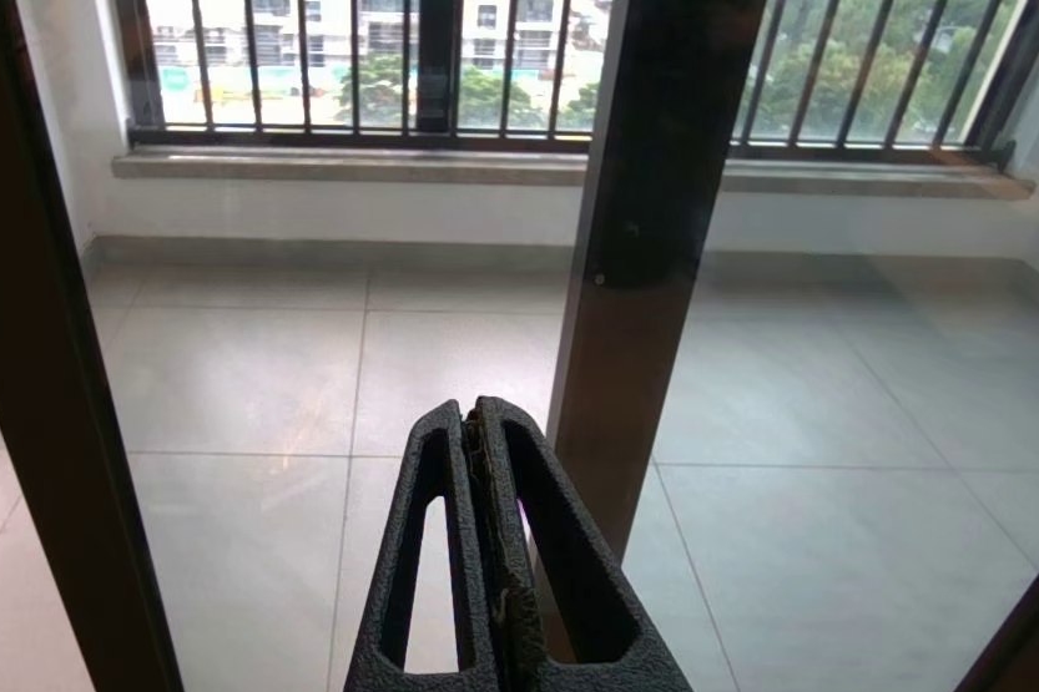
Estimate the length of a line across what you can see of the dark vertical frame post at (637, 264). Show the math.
Physical span ≈ 8.9 cm
Edge pixels: (576, 250), (694, 278)
Span in the image = √((694 − 576)² + (278 − 250)²) = 121 px
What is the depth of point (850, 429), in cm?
65.9
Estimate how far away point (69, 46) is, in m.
0.488
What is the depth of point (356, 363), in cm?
62.4
